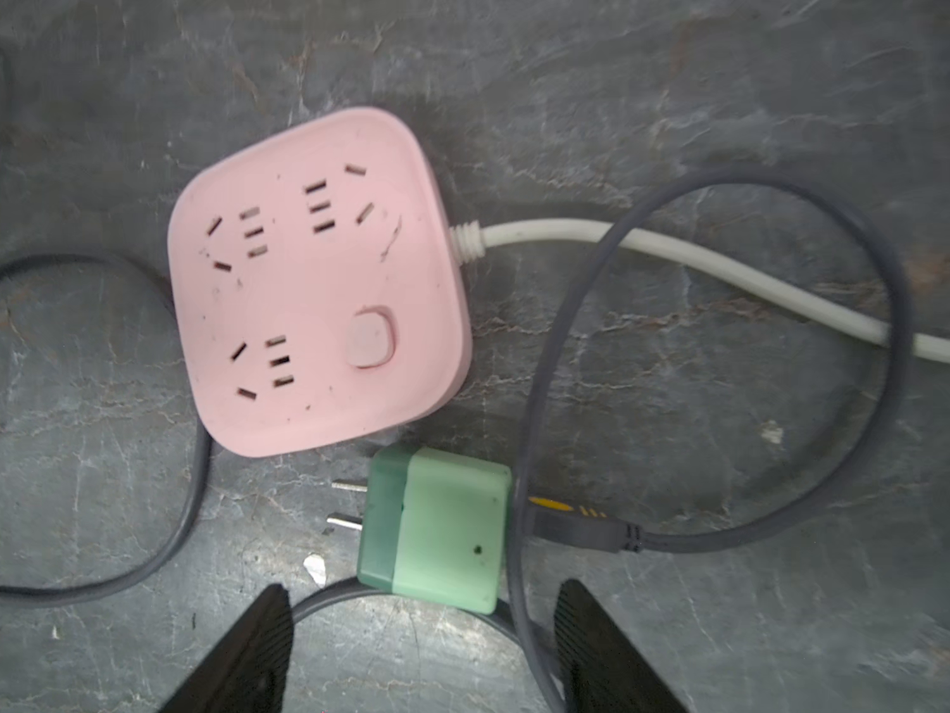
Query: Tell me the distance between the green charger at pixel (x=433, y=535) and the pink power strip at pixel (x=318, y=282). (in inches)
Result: approx. 3 inches
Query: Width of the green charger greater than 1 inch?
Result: yep
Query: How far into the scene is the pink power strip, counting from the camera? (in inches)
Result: approx. 5 inches
